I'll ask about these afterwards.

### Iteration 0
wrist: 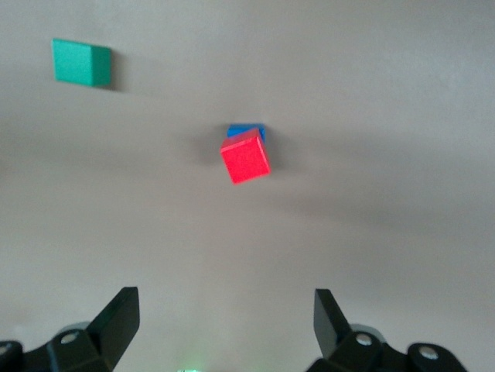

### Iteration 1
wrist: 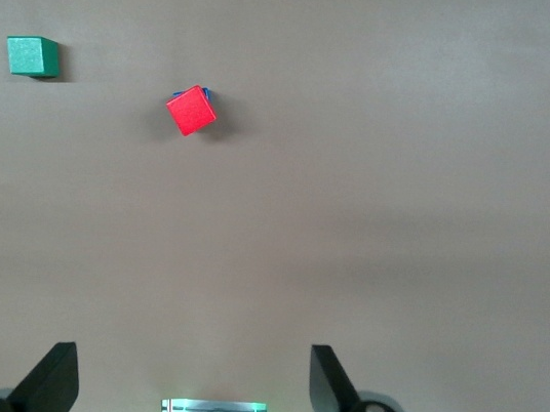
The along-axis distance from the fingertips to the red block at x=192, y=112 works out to 0.371 m.
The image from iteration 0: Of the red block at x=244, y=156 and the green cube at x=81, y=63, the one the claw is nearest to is the red block.
